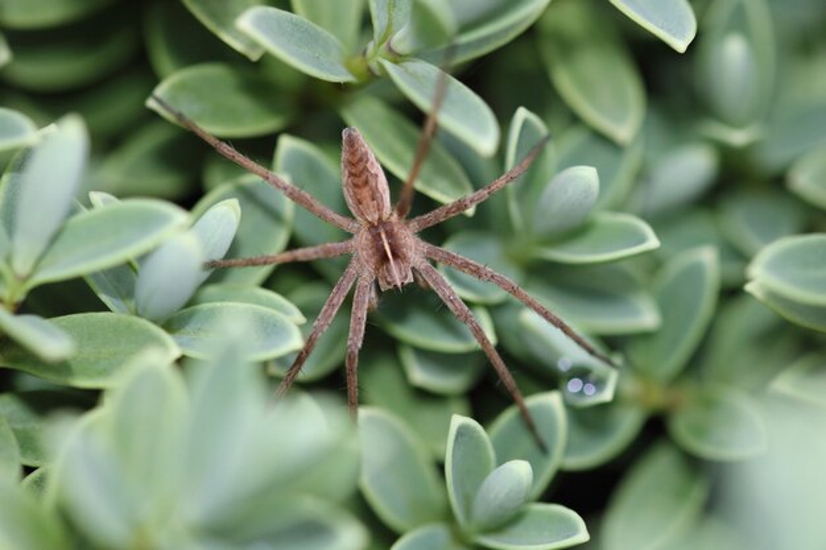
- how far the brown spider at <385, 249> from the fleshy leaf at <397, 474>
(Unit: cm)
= 3.1
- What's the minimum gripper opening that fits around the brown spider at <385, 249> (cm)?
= 2.9
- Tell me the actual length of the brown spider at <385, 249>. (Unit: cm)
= 4.6
